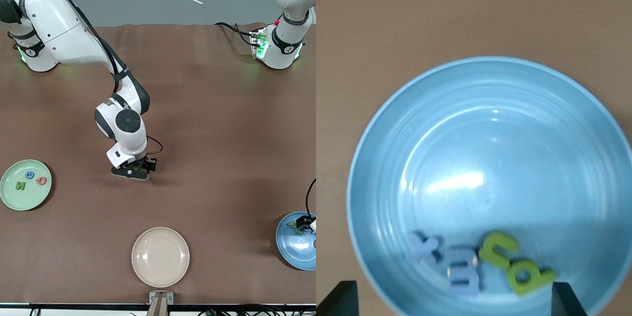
[INFO] delta to the blue plate seen at (494, 121) (gripper frame): 2 centimeters right, 9 centimeters up and 8 centimeters forward
